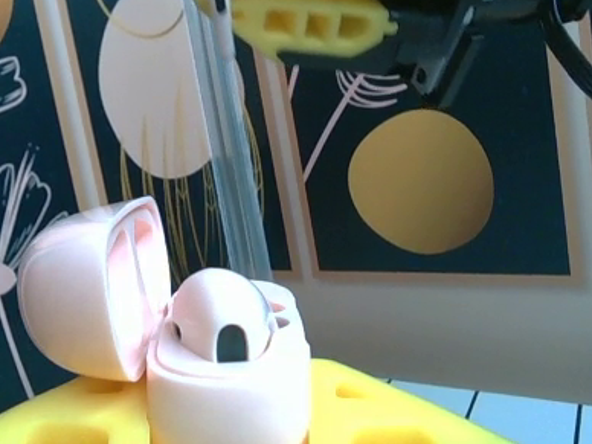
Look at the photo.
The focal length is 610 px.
Given the case at column 211, row 414 and the point at column 379, row 199, the farther one from the lens is the point at column 379, row 199.
The picture puts the point at column 269, row 3 at a depth of 7.3in.
The depth of the point at column 6, row 160 is 21.5in.
Seen from the camera, the point at column 128, row 321 lies at a depth of 2.9in.
From the camera's viewpoint, the closer of the point at column 325, row 130 and the point at column 225, row 14 is the point at column 225, row 14.
